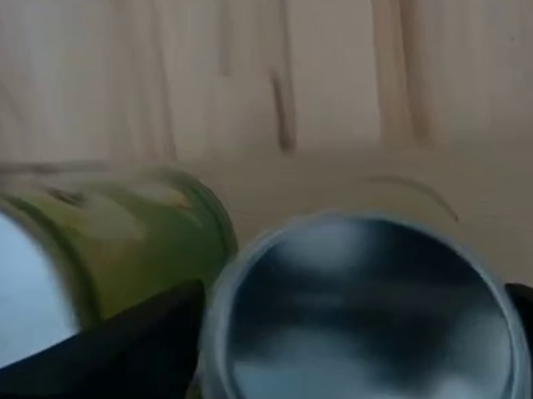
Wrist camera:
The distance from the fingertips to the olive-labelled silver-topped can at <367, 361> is 2.4 cm.
